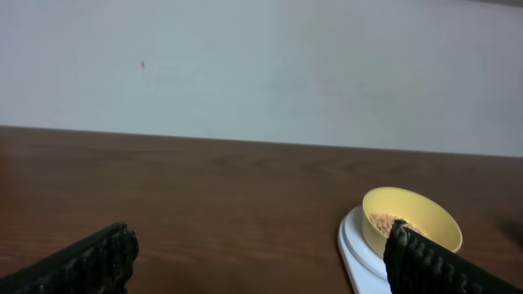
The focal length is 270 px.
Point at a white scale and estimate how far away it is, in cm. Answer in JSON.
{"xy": [364, 262], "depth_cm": 32.9}
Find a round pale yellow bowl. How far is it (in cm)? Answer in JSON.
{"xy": [396, 201], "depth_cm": 39.0}
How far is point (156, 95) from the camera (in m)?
0.590
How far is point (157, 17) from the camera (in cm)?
51.6
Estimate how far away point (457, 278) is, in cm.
6.2
